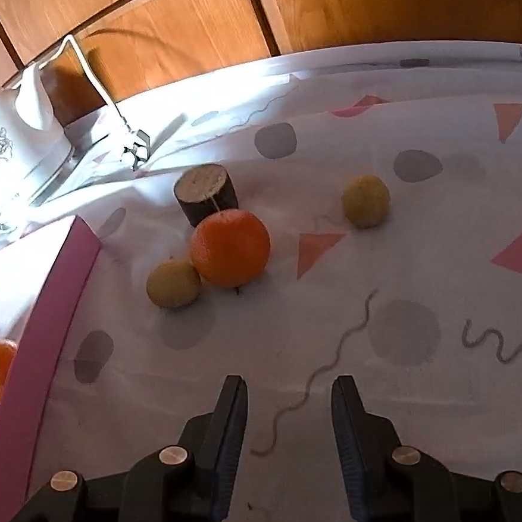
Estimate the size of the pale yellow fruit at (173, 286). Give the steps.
Actual size: about 2.4 cm
Opposite edges: (173, 259), (173, 308)
Apparent size = 308 - 259 = 49 px
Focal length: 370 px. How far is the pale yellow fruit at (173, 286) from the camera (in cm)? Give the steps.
Depth = focal length * actual size / apparent size = 370 * 2.4 / 49 = 18.1 cm
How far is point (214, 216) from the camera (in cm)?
17.4
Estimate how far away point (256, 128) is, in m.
0.24
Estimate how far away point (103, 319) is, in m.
0.19
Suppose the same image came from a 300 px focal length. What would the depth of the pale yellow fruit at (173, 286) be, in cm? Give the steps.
Depth = focal length * actual size / apparent size = 300 * 2.4 / 49 = 14.7 cm
